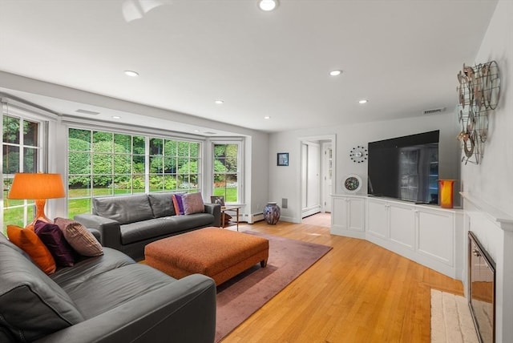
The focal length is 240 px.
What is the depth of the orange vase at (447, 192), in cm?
312.5
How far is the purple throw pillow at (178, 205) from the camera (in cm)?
445.7
